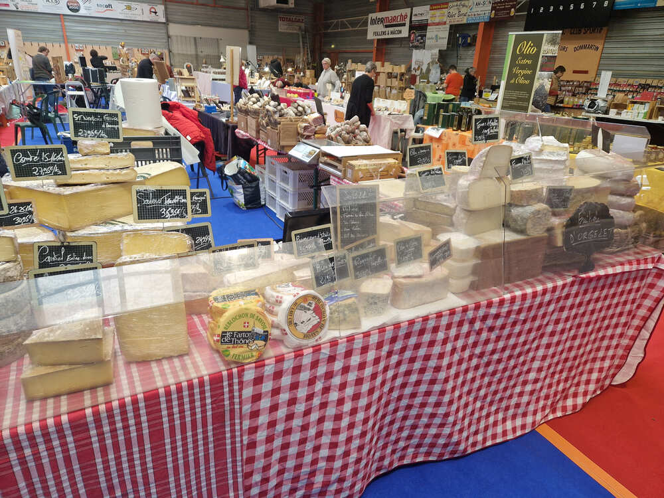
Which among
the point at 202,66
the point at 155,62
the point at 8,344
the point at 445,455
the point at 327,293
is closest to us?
the point at 8,344

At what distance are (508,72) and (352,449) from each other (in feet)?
12.5

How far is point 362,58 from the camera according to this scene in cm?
1952

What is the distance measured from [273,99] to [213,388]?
20.6 ft

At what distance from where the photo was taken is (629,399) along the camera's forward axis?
101 inches

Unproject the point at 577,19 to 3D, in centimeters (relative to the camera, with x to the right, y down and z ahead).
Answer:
(612, -572, 998)

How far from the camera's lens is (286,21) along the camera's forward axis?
2130 cm

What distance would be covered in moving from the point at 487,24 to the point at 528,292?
13789mm

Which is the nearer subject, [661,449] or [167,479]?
[167,479]

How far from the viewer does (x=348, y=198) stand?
1.68 meters

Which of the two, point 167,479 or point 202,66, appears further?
point 202,66

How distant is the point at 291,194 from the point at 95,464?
13.6 ft

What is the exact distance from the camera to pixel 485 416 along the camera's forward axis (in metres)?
2.11

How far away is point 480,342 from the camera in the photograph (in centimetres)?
191

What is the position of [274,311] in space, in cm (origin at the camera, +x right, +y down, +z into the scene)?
(-22, 23, 150)

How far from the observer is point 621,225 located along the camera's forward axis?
2301 millimetres

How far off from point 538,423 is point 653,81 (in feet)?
33.3

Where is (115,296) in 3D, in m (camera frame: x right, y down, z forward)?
(-0.70, 0.15, 1.30)

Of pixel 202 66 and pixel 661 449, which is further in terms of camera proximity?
pixel 202 66

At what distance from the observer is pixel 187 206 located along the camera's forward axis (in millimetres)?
1617

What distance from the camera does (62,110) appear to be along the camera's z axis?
14.8 m

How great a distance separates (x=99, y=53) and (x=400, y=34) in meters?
12.9

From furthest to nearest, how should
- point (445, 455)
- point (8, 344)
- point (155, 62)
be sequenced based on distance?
point (155, 62), point (445, 455), point (8, 344)
